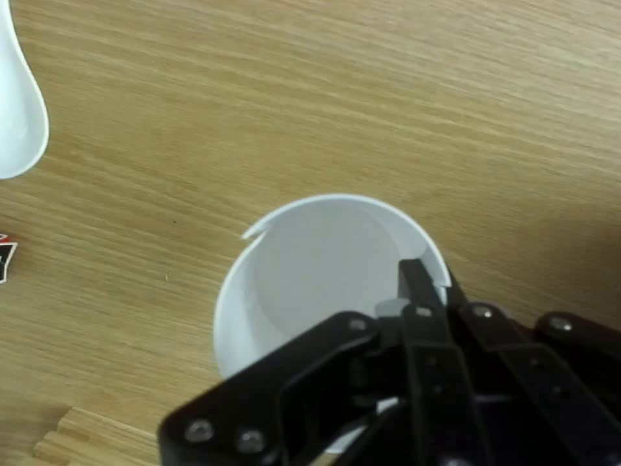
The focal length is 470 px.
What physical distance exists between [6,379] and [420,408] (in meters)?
0.320

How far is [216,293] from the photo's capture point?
29.1cm

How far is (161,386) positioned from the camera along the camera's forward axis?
12.13 inches

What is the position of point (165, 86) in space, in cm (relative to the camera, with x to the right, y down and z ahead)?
(-7.9, -8.0, 26.6)

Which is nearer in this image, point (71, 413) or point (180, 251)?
point (180, 251)

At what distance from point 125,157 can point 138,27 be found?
0.229ft

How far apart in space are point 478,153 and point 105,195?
0.214 metres

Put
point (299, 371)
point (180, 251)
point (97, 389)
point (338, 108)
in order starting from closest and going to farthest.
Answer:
point (299, 371) → point (338, 108) → point (180, 251) → point (97, 389)

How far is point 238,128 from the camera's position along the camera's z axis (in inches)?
10.54

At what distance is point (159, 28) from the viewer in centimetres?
25.9

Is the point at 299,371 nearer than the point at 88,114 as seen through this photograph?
Yes

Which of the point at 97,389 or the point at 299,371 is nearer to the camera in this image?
the point at 299,371

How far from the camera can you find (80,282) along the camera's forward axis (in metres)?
0.296

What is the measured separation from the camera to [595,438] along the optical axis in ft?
0.236

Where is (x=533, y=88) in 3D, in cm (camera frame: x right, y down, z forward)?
(12.2, -7.8, 25.1)

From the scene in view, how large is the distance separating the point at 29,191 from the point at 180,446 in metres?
0.253

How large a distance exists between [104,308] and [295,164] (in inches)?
5.79

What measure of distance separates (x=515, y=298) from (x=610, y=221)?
0.227 feet

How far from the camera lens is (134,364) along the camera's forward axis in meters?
0.306

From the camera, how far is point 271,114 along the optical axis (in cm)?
26.5

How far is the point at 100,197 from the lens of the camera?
28.2 centimetres

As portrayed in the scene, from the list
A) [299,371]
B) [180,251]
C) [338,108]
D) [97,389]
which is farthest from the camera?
[97,389]

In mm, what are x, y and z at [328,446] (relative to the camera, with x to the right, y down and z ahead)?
(4, 50, 112)
